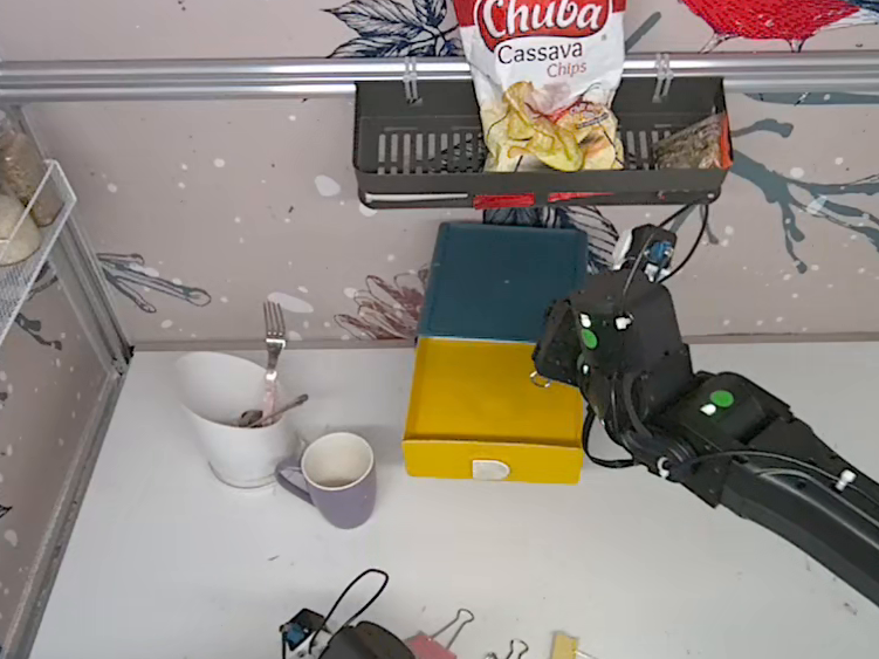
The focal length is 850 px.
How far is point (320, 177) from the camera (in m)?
1.091
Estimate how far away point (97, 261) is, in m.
1.170
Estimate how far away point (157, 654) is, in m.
0.937
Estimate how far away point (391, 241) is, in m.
1.178
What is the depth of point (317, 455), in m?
0.987
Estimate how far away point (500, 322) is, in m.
0.944
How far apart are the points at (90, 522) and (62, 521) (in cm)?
8.5
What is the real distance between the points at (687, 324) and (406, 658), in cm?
76.9
